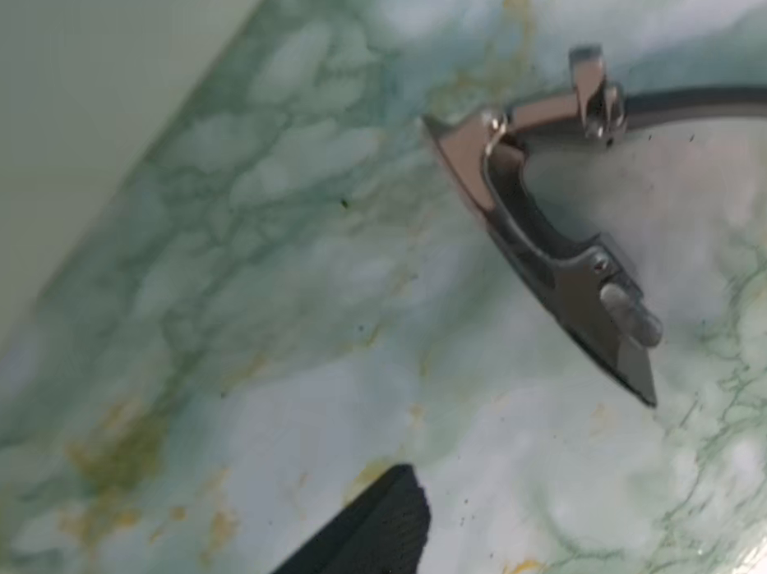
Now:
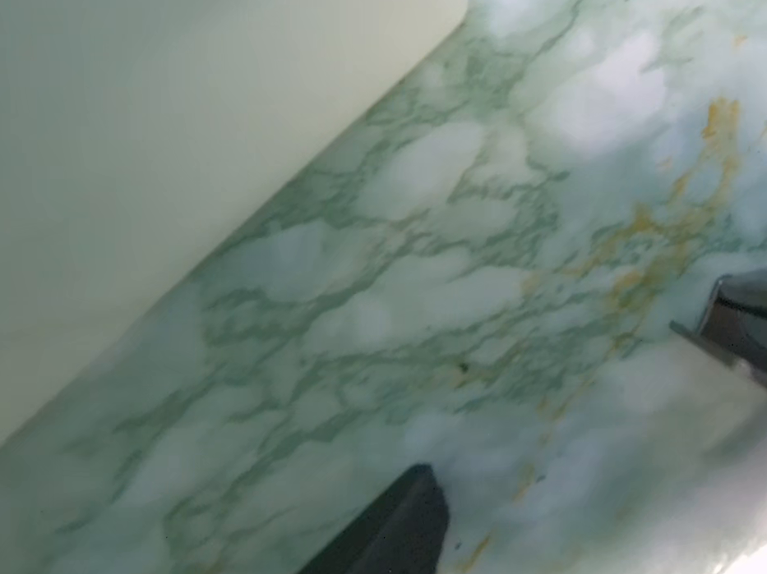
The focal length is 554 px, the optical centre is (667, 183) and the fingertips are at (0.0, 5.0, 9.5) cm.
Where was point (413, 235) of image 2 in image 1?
[292, 113]
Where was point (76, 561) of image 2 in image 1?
[111, 354]
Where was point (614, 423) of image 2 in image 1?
[464, 233]
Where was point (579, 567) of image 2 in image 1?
[453, 338]
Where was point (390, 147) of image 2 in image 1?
[265, 51]
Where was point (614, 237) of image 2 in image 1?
[443, 94]
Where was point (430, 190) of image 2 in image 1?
[299, 78]
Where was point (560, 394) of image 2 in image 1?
[418, 216]
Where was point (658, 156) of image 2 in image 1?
[469, 26]
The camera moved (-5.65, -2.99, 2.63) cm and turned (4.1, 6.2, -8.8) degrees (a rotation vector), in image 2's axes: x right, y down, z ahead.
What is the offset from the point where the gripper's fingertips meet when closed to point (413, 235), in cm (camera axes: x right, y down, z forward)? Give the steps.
In image 1: (292, 113)
Lens distortion: small
Without the rotation = (292, 113) rotated by (-4.1, -6.2, 8.8) degrees = (216, 83)
Disparity in x = 216 − 413 = -197 px
Pixels from centre = 216 − 667 = -451 px
Depth = (focal length × move right − pixels from centre × move ahead) / disparity = (554 × (-5.65) − (-451) × 2.63) / (-197) = (-3130.1 − (-1186.13)) / (-197) = -1943.97 / (-197) = 9.9 cm
Right of the camera = (x − centre x) × depth / focal length = (413 − 667) × 9.9 / 554 = -4.5 cm
Down from the camera = (y − centre y) × depth / focal length = (235 − 183) × 9.9 / 554 = 0.9 cm
Offset = (right, down, depth) − fingertips = (-4.5, 0.9, 9.9) − (0.0, 5.0, 9.5) = (-4.5, -4.1, 0.4) cm
Between the fingers? no
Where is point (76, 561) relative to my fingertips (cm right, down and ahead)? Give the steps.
In image 1: (111, 354)
Lens distortion: small
Without the rotation = (111, 354) rotated by (-4.1, -6.2, 8.8) degrees = (-66, 318)
Disparity in y = 318 − 561 = -243 px
Pixels from centre = 318 − 183 = 135 px
Depth = (focal length × move down − pixels from centre × move ahead) / disparity = (554 × (-2.99) − 135 × 2.63) / (-243) = (-1656.46 − 355.05) / (-243) = -2011.51 / (-243) = 8.3 cm
Right of the camera ≈ -8.9 cm
Down from the camera ≈ 5.3 cm
Offset = (right, down, depth) − fingertips = (-8.9, 5.3, 8.3) − (0.0, 5.0, 9.5) = (-8.9, 0.3, -1.2) cm
Between the fingers? no
